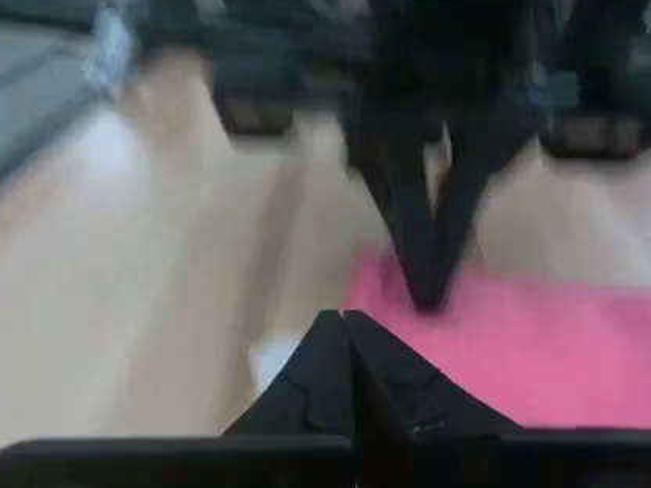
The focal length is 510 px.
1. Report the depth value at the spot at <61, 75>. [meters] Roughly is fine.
0.36 meters.
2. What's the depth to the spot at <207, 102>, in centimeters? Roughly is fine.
37 centimeters.
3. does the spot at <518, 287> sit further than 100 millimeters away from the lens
Yes.
